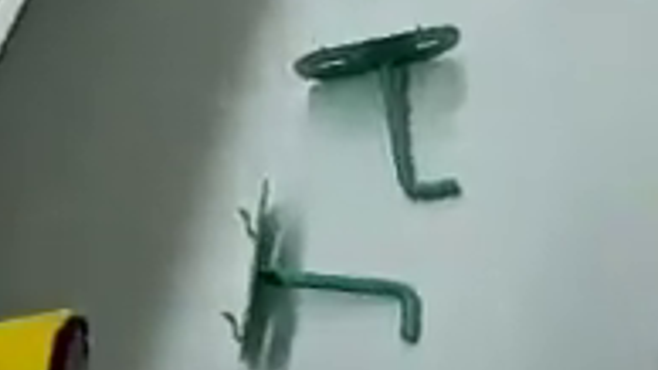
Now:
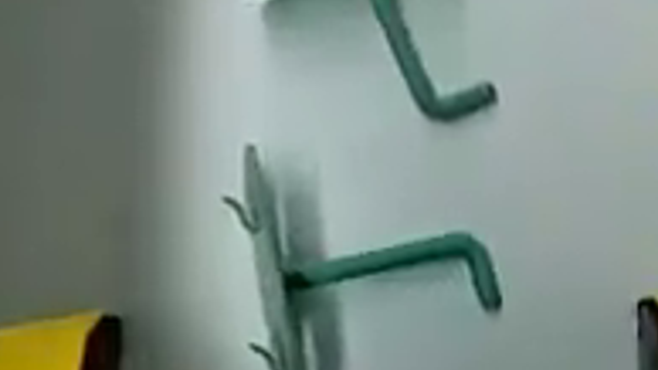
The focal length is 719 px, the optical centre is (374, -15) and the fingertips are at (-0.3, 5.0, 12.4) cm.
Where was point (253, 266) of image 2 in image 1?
[247, 266]
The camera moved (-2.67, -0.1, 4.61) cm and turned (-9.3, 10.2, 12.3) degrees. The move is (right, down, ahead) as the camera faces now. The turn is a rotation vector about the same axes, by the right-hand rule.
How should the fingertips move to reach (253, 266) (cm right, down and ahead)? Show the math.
In image 1: (247, 266)
Lens distortion: too large to triangulate
Estimated depth: about 12.5 cm
Right of the camera: about -2.2 cm
Down from the camera: about 5.2 cm
Offset = (right, down, depth) - fingertips = (-2.2, 5.2, 12.5) - (-0.3, 5.0, 12.4) = (-1.9, 0.2, 0.1) cm
Between the fingers? yes
